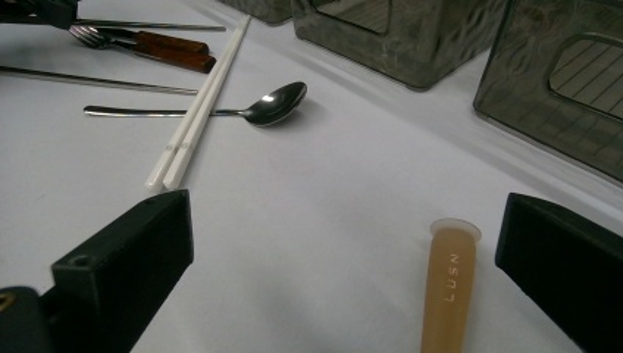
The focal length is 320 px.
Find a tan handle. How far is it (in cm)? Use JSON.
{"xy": [447, 289], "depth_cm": 12.1}
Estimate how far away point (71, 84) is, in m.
0.29
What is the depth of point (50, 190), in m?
0.20
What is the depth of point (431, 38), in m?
0.20
